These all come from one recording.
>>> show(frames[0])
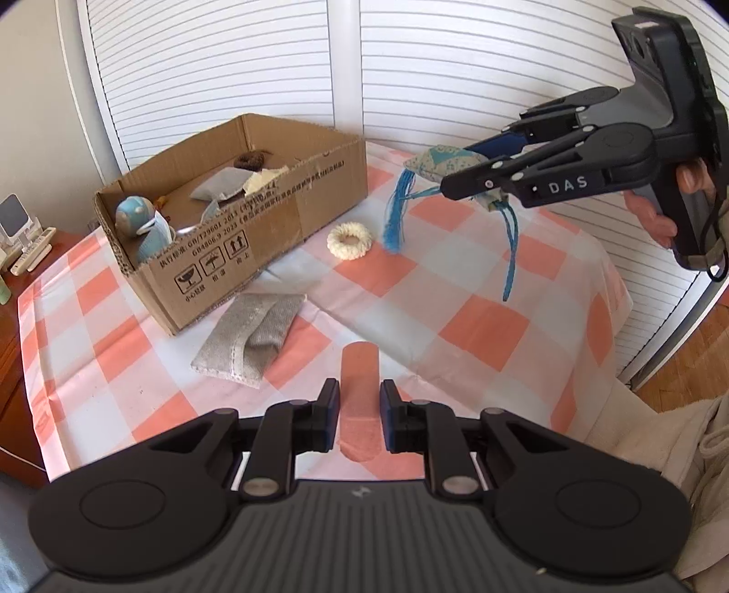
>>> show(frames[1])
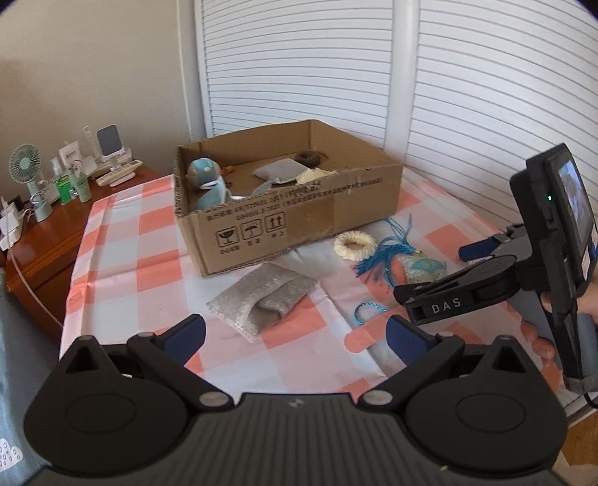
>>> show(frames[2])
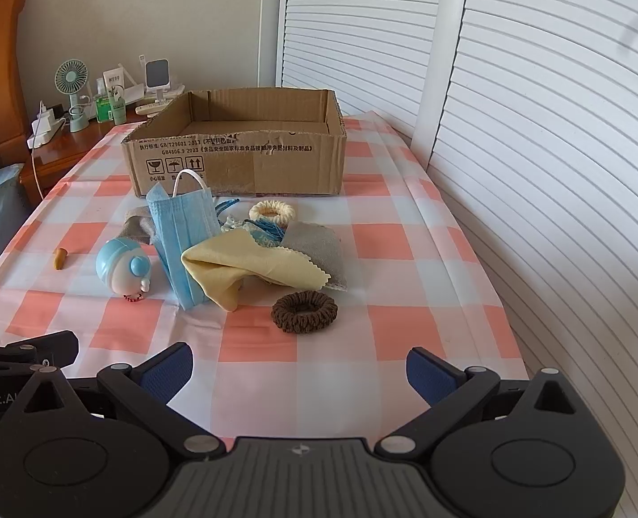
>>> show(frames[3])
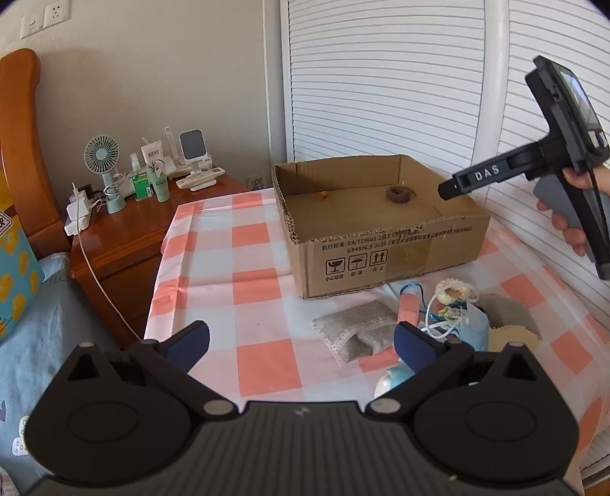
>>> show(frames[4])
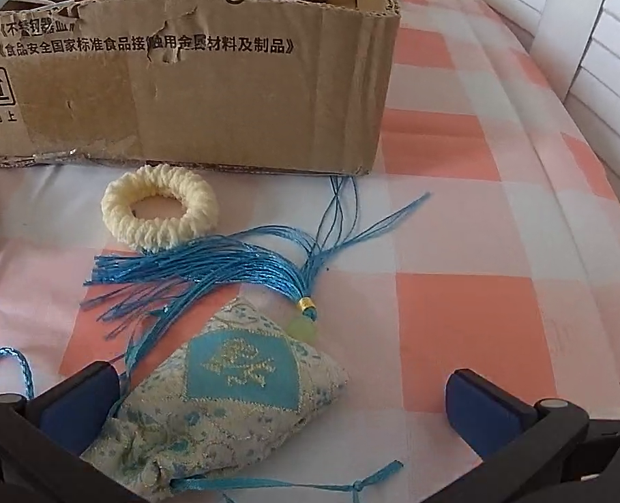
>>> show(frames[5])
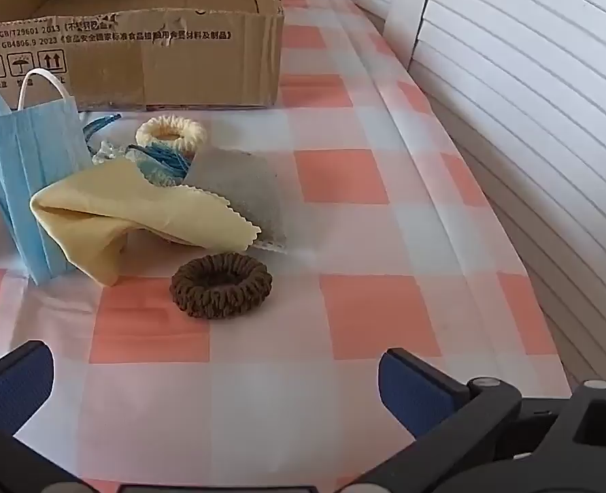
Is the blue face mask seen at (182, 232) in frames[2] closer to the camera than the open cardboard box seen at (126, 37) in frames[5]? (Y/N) Y
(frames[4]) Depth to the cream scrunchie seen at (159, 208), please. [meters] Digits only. 0.197
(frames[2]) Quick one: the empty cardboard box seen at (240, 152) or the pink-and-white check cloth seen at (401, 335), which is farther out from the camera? empty cardboard box
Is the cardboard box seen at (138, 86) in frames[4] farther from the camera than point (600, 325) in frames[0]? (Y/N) N
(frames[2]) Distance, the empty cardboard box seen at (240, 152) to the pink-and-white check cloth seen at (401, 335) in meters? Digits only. 0.244
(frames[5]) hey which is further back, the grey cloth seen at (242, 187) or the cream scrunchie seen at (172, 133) cream scrunchie
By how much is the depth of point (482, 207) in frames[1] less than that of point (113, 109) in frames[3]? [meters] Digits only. 0.211
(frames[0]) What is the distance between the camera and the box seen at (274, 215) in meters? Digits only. 0.276
